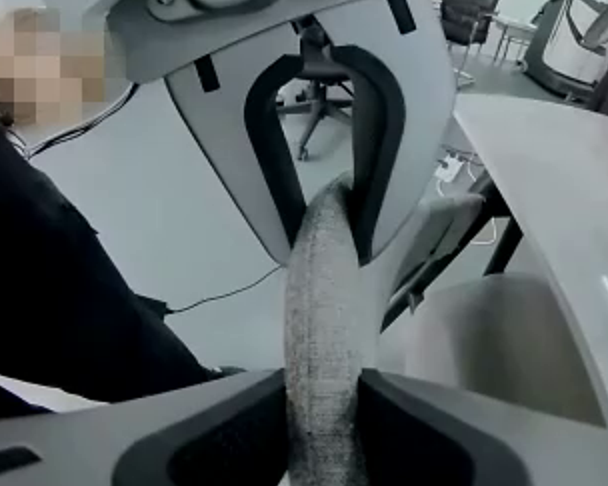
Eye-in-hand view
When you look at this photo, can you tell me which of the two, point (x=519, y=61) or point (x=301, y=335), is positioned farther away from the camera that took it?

Point (x=519, y=61) is further away.

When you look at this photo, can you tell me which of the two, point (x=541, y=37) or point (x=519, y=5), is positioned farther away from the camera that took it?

Point (x=519, y=5) is further away.

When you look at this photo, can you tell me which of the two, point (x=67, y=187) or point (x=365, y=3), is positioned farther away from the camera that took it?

Point (x=67, y=187) is further away.

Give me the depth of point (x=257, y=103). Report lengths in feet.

It's about 0.3 ft away.

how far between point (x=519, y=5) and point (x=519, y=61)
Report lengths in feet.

I get 3.7 ft.

